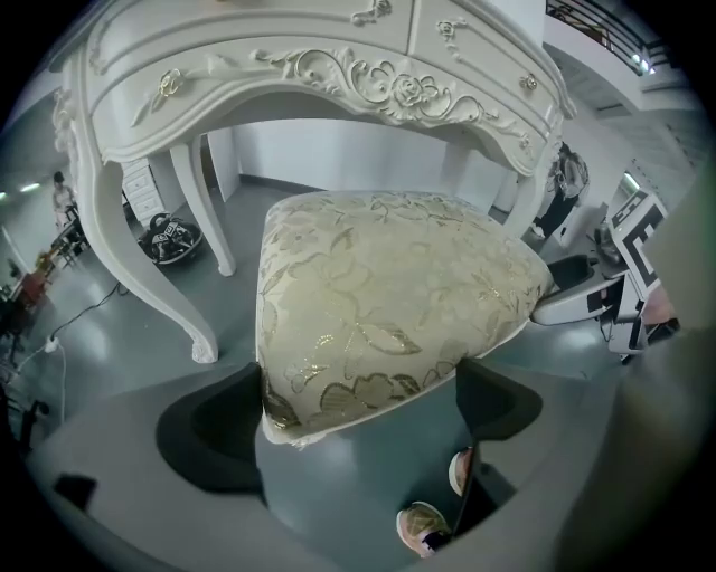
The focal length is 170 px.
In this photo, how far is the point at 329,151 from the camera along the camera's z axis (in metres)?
0.96

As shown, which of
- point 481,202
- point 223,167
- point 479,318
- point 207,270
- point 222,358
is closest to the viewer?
point 479,318

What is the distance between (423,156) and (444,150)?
118mm

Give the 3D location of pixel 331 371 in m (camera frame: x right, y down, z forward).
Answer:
(-0.016, 0.048, 0.084)

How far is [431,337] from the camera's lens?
0.10 m

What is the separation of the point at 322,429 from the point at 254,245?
0.95 meters

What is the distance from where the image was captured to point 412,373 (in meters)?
0.09

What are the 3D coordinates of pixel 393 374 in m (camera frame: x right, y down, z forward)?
(0.018, 0.052, 0.087)

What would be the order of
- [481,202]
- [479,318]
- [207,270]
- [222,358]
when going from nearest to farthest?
[479,318]
[222,358]
[207,270]
[481,202]

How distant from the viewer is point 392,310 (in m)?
0.10

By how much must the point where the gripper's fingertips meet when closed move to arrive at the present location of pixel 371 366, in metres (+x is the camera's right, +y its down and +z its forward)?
(-0.002, -0.007, -0.023)

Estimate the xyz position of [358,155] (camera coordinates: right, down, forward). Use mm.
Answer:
(-16, -787, 903)

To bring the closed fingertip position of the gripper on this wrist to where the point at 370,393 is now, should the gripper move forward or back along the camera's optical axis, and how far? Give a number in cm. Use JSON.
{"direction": "back", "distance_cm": 2.7}

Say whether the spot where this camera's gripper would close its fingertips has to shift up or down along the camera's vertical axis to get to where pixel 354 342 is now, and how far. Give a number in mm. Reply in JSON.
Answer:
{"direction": "up", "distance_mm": 20}

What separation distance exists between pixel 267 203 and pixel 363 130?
0.88 meters

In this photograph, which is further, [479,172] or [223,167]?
[223,167]

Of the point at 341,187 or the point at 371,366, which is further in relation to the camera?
the point at 341,187

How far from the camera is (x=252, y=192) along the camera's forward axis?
1322 mm

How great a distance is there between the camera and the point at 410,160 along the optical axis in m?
0.80

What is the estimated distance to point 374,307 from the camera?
0.10 metres

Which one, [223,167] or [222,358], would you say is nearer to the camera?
[222,358]

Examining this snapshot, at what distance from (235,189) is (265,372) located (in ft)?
6.80

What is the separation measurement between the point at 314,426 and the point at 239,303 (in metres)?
0.65

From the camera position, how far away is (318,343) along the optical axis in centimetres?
8.9

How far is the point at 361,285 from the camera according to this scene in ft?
0.35

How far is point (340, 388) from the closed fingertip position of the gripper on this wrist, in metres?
0.03

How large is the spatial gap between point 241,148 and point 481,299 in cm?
223.0
